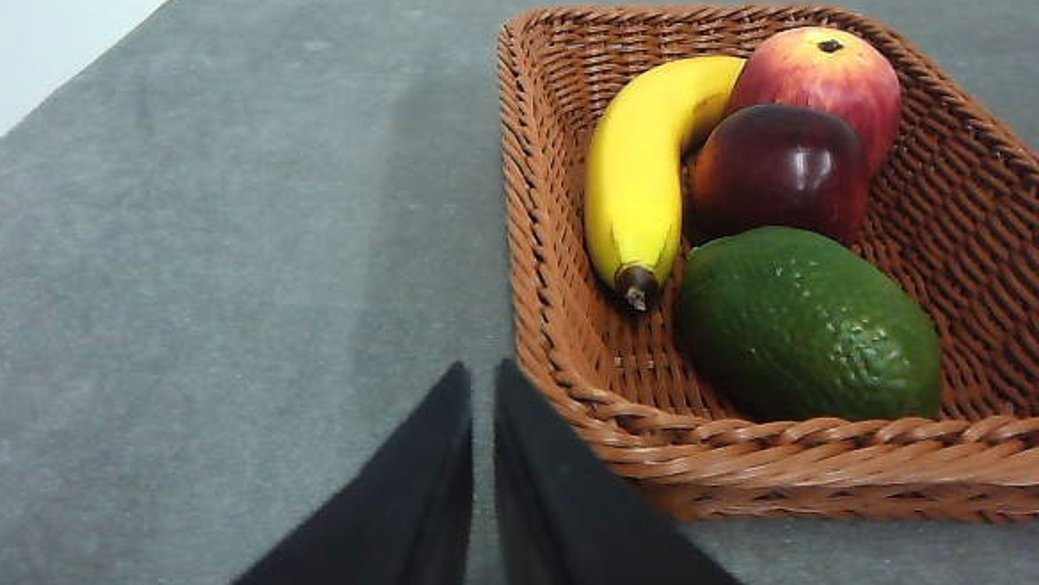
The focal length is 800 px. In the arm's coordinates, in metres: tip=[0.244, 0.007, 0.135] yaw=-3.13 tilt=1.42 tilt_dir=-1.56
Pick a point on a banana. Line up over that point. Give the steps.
Banana: pixel (640, 173)
Going straight down, the gripper lands: below the image
Gap right in the image ≈ 0.059 m
Gap up in the image ≈ 0.179 m
Image right, in the arm's axes = (cos(yaw), sin(yaw)) = (cos(-3.13), sin(-3.13)) = (-1.000, -0.012)
Image up, in the arm's axes = (-sin(yaw), cos(yaw)) = (0.012, -1.000)
Move = gap right * image right + gap up * image up = 0.059 * (-1.000, -0.012) + 0.179 * (0.012, -1.000) = (-0.057, -0.180) m
New position = tip + move = (0.244, 0.007) + (-0.057, -0.180) = (0.187, -0.173) m
Length of the move = sqrt((-0.057)^2 + (-0.180)^2) = 0.189 m
Lined up already (within 0.02 m)? 0.189 >= 0.02, so no
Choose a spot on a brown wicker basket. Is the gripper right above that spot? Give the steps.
Brown wicker basket: pixel (528, 226)
Going straight down, the gripper lands: below the image
Gap right in the image ≈ 0.013 m
Gap up in the image ≈ 0.127 m
Image right, in the arm's axes = (cos(yaw), sin(yaw)) = (cos(-3.13), sin(-3.13)) = (-1.000, -0.012)
Image up, in the arm's axes = (-sin(yaw), cos(yaw)) = (0.012, -1.000)
Move = gap right * image right + gap up * image up = 0.013 * (-1.000, -0.012) + 0.127 * (0.012, -1.000) = (-0.011, -0.127) m
New position = tip + move = (0.244, 0.007) + (-0.011, -0.127) = (0.233, -0.120) m
Length of the move = sqrt((-0.011)^2 + (-0.127)^2) = 0.127 m
Lined up (within 0.02 m)? 0.127 >= 0.02, so no
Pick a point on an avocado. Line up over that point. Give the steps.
Avocado: pixel (808, 324)
Going straight down, the gripper lands: below the image
Gap right in the image ≈ 0.091 m
Gap up in the image ≈ 0.088 m
Image right, in the arm's axes = (cos(yaw), sin(yaw)) = (cos(-3.13), sin(-3.13)) = (-1.000, -0.012)
Image up, in the arm's axes = (-sin(yaw), cos(yaw)) = (0.012, -1.000)
Move = gap right * image right + gap up * image up = 0.091 * (-1.000, -0.012) + 0.088 * (0.012, -1.000) = (-0.090, -0.089) m
New position = tip + move = (0.244, 0.007) + (-0.090, -0.089) = (0.154, -0.082) m
Length of the move = sqrt((-0.090)^2 + (-0.089)^2) = 0.127 m
Lined up already (within 0.02 m)? 0.127 >= 0.02, so no
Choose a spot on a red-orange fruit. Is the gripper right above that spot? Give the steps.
Red-orange fruit: pixel (817, 75)
Going straight down, the gripper lands: below the image
Gap right in the image ≈ 0.136 m
Gap up in the image ≈ 0.216 m
Image right, in the arm's axes = (cos(yaw), sin(yaw)) = (cos(-3.13), sin(-3.13)) = (-1.000, -0.012)
Image up, in the arm's axes = (-sin(yaw), cos(yaw)) = (0.012, -1.000)
Move = gap right * image right + gap up * image up = 0.136 * (-1.000, -0.012) + 0.216 * (0.012, -1.000) = (-0.133, -0.218) m
New position = tip + move = (0.244, 0.007) + (-0.133, -0.218) = (0.111, -0.211) m
Length of the move = sqrt((-0.133)^2 + (-0.218)^2) = 0.255 m
Lined up (within 0.02 m)? 0.255 >= 0.02, so no
